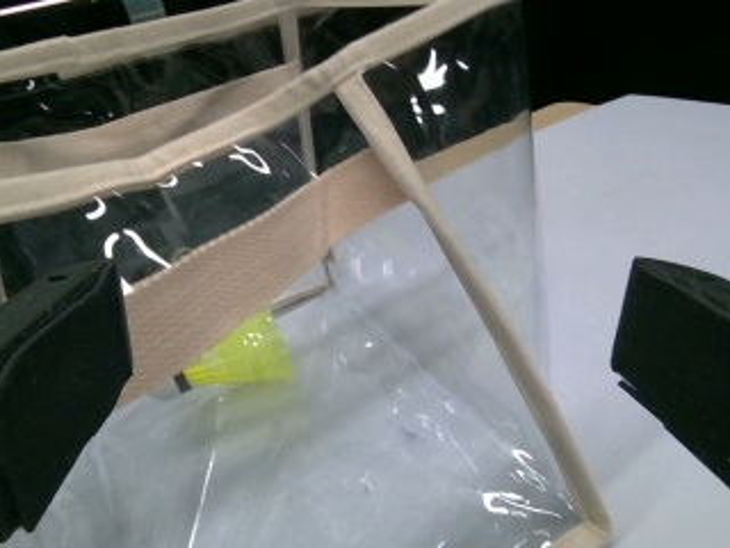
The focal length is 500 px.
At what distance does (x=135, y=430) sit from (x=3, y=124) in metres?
0.180

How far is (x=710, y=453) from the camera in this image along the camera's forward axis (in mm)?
76

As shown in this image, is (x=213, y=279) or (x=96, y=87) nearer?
(x=213, y=279)

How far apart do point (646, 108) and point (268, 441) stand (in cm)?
57.7

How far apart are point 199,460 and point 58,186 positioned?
0.183m

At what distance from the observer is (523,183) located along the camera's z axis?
477 millimetres

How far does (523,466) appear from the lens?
24.0 cm

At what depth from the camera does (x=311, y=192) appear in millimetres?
176

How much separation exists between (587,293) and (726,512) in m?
0.152

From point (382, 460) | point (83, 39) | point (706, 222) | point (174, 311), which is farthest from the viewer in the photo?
point (706, 222)

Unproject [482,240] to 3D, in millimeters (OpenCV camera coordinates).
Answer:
(94, -27, 406)

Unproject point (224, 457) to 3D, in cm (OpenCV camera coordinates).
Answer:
(-7.7, 10.0, 26.6)

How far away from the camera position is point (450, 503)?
229 millimetres

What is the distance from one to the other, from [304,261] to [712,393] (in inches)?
4.67

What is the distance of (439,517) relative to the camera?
22.5 centimetres

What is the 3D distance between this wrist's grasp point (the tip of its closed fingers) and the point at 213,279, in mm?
51

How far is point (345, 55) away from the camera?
0.174m

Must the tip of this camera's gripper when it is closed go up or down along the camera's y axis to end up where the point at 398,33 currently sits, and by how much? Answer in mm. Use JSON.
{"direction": "up", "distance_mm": 94}

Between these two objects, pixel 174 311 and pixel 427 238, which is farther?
pixel 427 238

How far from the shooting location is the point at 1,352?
5.8cm

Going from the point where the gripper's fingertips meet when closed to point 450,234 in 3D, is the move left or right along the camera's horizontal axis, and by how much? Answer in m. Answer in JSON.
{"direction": "right", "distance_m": 0.027}

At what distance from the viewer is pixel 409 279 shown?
1.240 ft

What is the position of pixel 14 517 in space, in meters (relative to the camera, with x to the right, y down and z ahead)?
(-0.044, 0.031, 0.060)

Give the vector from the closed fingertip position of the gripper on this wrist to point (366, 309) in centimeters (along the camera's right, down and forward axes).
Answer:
(-0.3, 1.8, 24.0)

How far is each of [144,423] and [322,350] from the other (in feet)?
0.386

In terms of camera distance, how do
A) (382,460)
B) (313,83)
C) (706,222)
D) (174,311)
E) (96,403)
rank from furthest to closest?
(706,222), (382,460), (313,83), (174,311), (96,403)

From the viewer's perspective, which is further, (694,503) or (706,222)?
(706,222)
